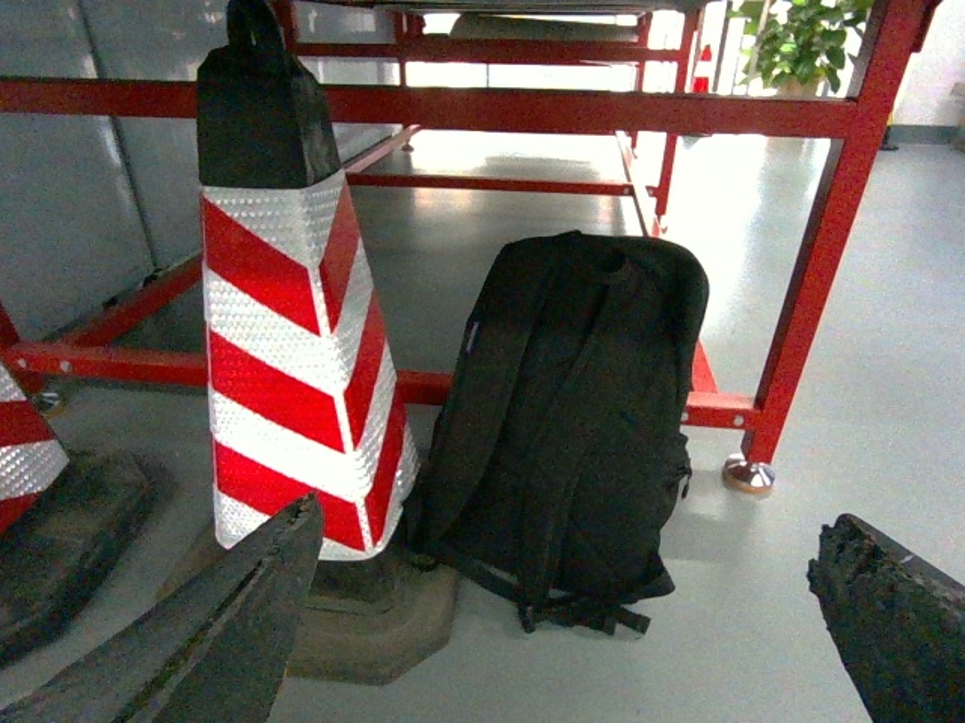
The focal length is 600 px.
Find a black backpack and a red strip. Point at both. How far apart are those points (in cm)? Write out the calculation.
Black backpack: pixel (545, 496), depth ~ 69.1 cm
Red strip: pixel (238, 256), depth ~ 55.4 cm
Offset across the image ~ 39.0 cm
Depth offset = 69.1 - 55.4 = 13.7 cm
Distance = sqrt(offset across the image**2 + depth offset**2) = sqrt(39.0**2 + 13.7**2) = 41.3 cm
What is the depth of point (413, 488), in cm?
78.7
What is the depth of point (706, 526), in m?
0.892
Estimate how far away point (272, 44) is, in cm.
49.4
